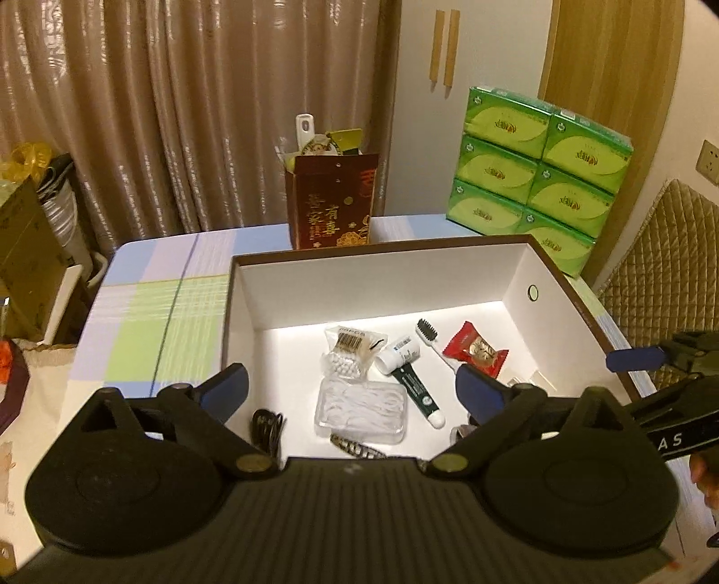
- Pick the farther one: the spot at pixel (485, 173) or the checked tablecloth near (148, 328).
- the spot at pixel (485, 173)
- Pick the farther one: the spot at pixel (412, 470) or the red bag near (333, 201).
- the red bag near (333, 201)
- Pick the farther one: the spot at pixel (549, 228) or the spot at pixel (515, 338).
- the spot at pixel (549, 228)
- Pick the farther one: the spot at pixel (359, 363) or the spot at pixel (225, 80).
- the spot at pixel (225, 80)
- distance from camera to the spot at pixel (434, 135)?
- 35.9 inches
- Please give distance of the checked tablecloth near (148, 328) from the spot at pixel (225, 80).
- 36.3 inches
- Can you measure the spot at pixel (412, 470) to the red bag near (333, 201)?
- 14.0 inches
